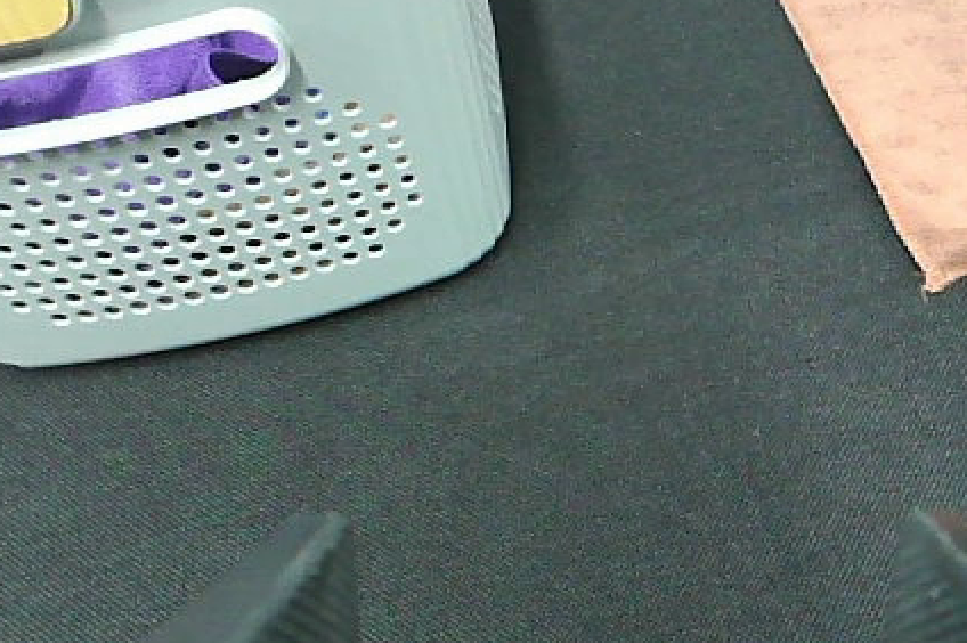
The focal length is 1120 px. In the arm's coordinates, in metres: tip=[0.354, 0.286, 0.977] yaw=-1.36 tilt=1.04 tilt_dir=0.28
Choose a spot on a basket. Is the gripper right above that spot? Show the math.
Basket: pixel (329, 183)
Spot straight below the gripper: below the picture
Error right in the picture ≈ -0.121 m
Error up in the picture ≈ 0.239 m
Picture right, in the arm's axes = (cos(yaw), sin(yaw)) = (cos(-1.36), sin(-1.36)) = (0.209, -0.978)
Picture up, in the arm's axes = (-sin(yaw), cos(yaw)) = (0.978, 0.209)
Move = error right × picture right + error up × picture up = -0.121 × (0.209, -0.978) + 0.239 × (0.978, 0.209) = (0.208, 0.168) m
New position = tip + move = (0.354, 0.286) + (0.208, 0.168) = (0.562, 0.454) m
Length of the move = √(0.208² + 0.168²) = 0.267 m
Lined up (within 0.02 m)? 0.267 ≥ 0.02, so no
